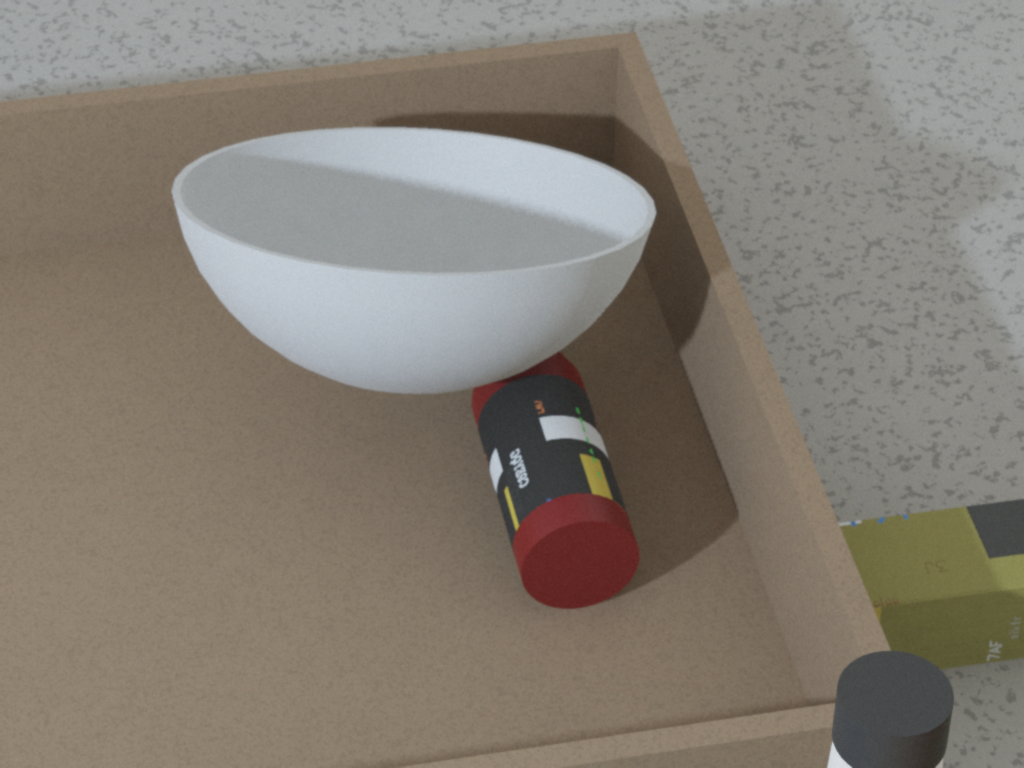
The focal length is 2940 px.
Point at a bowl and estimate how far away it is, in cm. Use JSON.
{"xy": [411, 227], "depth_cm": 118.9}
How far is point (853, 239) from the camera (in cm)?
127.0
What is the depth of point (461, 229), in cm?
118.8
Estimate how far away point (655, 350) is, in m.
1.21
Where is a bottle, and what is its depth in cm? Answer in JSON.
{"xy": [555, 485], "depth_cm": 108.2}
